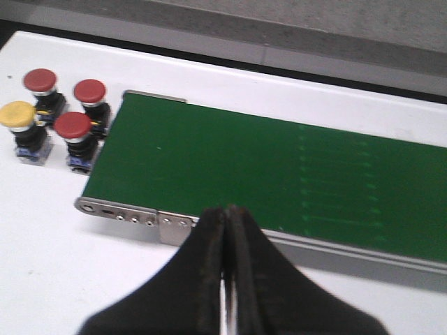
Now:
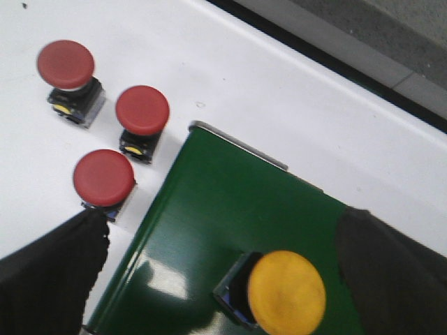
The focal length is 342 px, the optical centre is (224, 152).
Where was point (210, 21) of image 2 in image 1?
[131, 58]
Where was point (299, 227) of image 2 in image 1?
[200, 126]
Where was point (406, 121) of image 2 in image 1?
[278, 80]
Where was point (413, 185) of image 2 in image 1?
[292, 113]
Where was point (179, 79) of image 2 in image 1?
[118, 92]
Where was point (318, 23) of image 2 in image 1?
[196, 37]
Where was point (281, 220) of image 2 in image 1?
[187, 125]
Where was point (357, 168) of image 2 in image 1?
[250, 112]
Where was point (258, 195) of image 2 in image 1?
[170, 116]
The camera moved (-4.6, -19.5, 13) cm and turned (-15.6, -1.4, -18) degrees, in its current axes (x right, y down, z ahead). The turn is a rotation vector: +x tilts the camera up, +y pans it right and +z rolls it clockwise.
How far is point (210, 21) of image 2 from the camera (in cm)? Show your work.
Same point in image 1: (131, 58)
Lens distortion: small
With the camera's turn undone = (131, 58) rotated by (15.6, 1.4, 18) degrees = (182, -78)
Disparity in y = -78 − 21 = -99 px
Pixels from centre = -78 − 152 = -230 px
Depth = (focal length × move down − pixels from centre × move ahead) ÷ disparity = (342 × (-19.5) − (-230) × 13) ÷ (-99) = (-6669 − (-2990)) ÷ (-99) = -3679 ÷ (-99) = 37.2 cm
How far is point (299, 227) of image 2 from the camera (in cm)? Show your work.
Same point in image 1: (200, 126)
Lens distortion: small
With the camera's turn undone = (200, 126) rotated by (15.6, 1.4, 18) degrees = (232, 24)
Disparity in y = 24 − 227 = -203 px
Pixels from centre = 24 − 152 = -128 px
Depth = (focal length × move down − pixels from centre × move ahead) ÷ disparity = (342 × (-19.5) − (-128) × 13) ÷ (-203) = (-6669 − (-1664)) ÷ (-203) = -5005 ÷ (-203) = 24.7 cm
